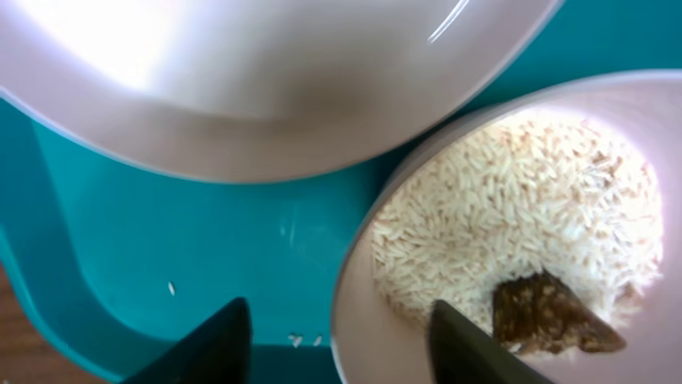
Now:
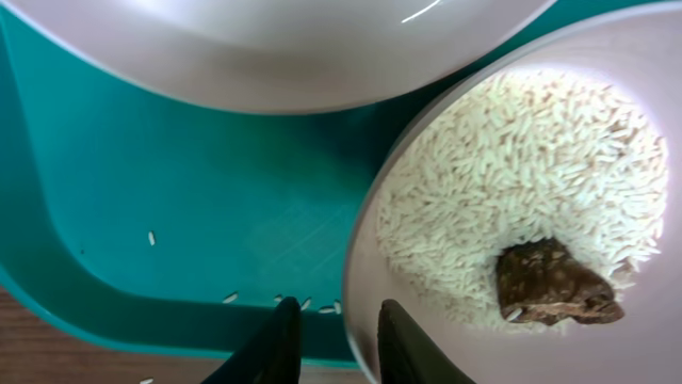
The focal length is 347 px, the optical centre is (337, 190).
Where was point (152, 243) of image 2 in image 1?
[173, 292]
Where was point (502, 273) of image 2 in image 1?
[496, 309]
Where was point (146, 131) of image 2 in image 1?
[159, 196]
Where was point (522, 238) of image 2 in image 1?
[513, 274]
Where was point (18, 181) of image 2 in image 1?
[54, 247]
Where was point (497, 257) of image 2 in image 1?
[492, 292]
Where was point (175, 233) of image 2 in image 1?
[191, 282]
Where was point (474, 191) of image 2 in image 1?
[461, 232]
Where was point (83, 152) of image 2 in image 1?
[107, 216]
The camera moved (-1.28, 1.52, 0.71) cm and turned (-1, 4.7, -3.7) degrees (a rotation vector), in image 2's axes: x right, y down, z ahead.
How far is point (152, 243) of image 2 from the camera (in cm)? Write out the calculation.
Same point in image 1: (173, 292)
Lens distortion: small
With the camera's turn undone = (173, 292) rotated by (1, -4.7, 3.7) degrees = (131, 278)
Shift in y = 278 - 243 = 35 px
Pixels from centre = 278 - 190 = 88 px
Depth = (focal length * move down - pixels from centre * move ahead) / shift = (347 * 1.52 - 88 * 0.71) / 35 = (527.44 - 62.48) / 35 = 464.96 / 35 = 13.3 cm
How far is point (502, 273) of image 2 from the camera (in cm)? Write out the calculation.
Same point in image 1: (496, 309)
Lens distortion: small
With the camera's turn undone = (496, 309) rotated by (1, -4.7, 3.7) degrees = (455, 307)
Shift in x = 455 - 502 = -47 px
Pixels from centre = 455 - 337 = 118 px
Depth = (focal length * move right - pixels from centre * move ahead) / shift = (347 * (-1.28) - 118 * 0.71) / (-47) = (-444.16 - 83.78) / (-47) = -527.94 / (-47) = 11.2 cm
